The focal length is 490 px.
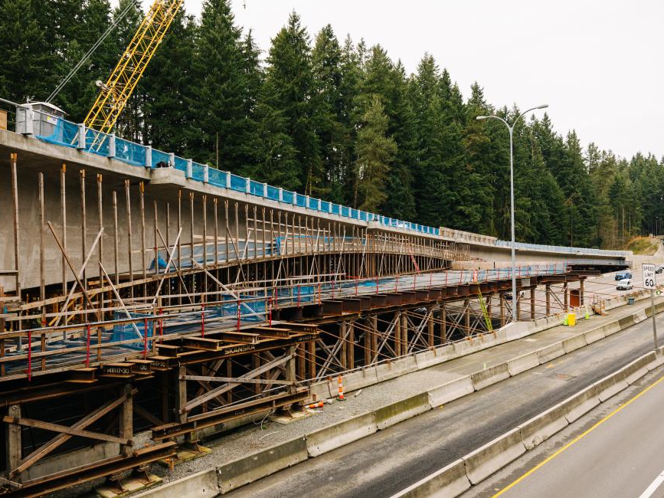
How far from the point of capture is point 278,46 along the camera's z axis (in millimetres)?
61020

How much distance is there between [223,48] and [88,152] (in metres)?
34.7

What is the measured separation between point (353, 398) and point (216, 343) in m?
5.96

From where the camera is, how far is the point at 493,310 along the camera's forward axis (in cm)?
4954

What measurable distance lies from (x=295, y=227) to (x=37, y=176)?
19.2m

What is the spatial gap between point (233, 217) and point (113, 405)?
718 inches

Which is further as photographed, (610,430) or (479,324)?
(479,324)

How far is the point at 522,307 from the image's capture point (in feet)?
171

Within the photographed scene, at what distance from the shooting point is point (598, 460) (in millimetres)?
12409

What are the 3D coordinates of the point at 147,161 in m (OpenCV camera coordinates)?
(-7.90, -3.76, 20.87)

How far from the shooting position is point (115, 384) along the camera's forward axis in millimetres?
11469

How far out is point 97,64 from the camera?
46.2 meters

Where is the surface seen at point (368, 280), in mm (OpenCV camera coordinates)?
(1847, 1554, 24528)

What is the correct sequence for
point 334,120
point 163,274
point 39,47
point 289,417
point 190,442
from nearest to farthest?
point 190,442 < point 289,417 < point 163,274 < point 39,47 < point 334,120

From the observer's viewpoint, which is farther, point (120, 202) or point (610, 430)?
point (120, 202)

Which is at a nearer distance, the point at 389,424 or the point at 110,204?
the point at 389,424

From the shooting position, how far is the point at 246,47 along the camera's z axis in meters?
58.3

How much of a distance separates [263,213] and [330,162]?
40257 millimetres

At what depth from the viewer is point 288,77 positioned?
61153 millimetres

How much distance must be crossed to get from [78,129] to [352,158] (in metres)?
55.6

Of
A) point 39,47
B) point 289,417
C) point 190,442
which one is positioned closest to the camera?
point 190,442

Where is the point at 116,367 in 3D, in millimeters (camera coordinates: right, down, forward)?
(-4960, 2717, 11196)

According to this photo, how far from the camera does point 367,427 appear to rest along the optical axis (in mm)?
14007
